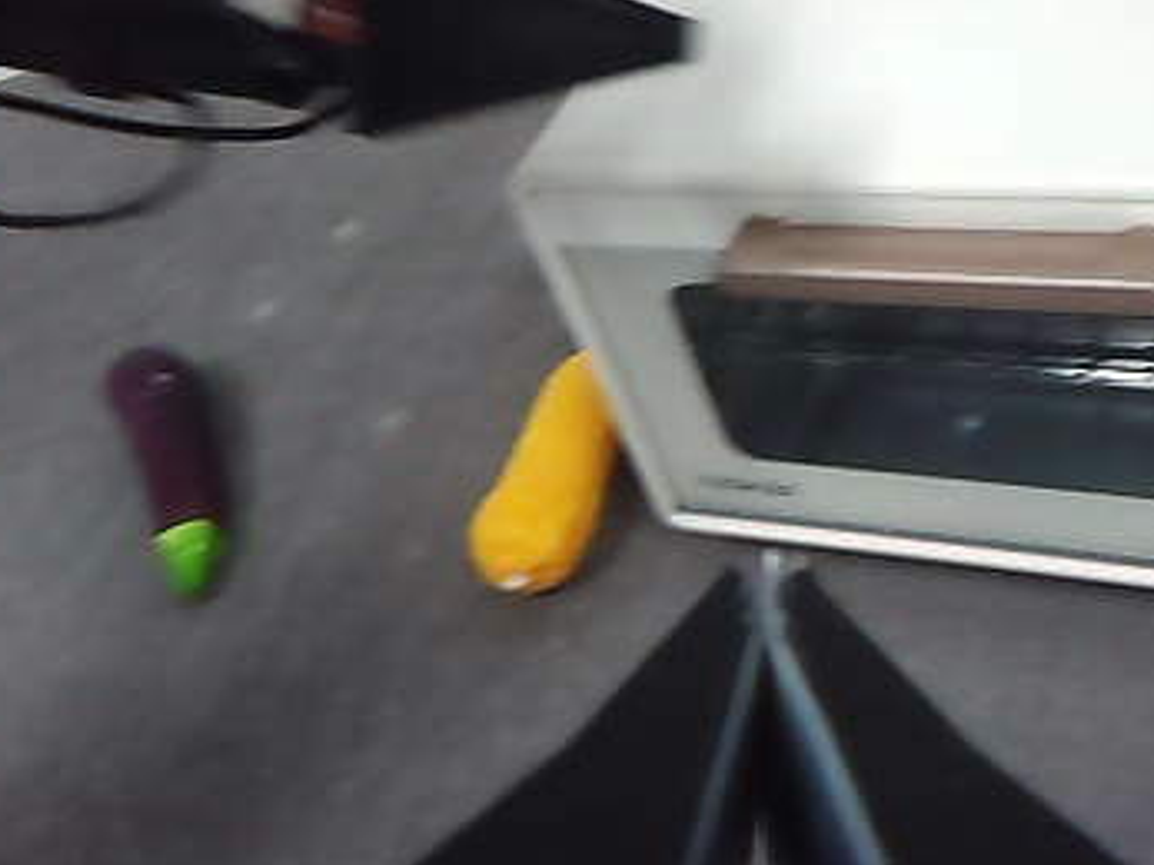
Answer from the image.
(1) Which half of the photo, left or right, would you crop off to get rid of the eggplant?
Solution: left
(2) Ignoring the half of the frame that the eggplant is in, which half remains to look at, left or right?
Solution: right
